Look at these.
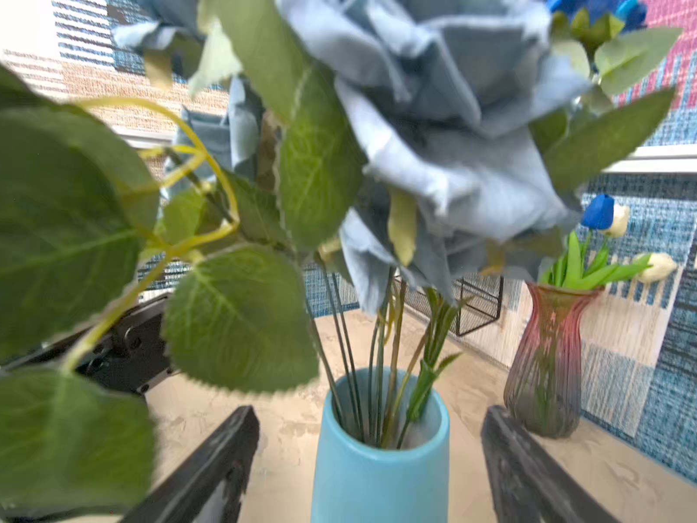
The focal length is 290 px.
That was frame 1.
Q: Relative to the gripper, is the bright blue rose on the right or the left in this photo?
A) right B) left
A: A
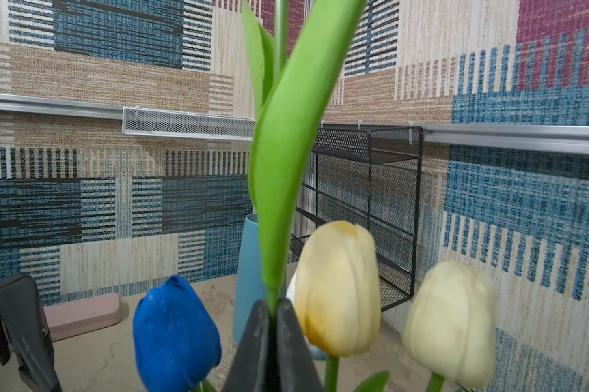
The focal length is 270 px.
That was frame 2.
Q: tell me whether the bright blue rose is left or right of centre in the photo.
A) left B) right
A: A
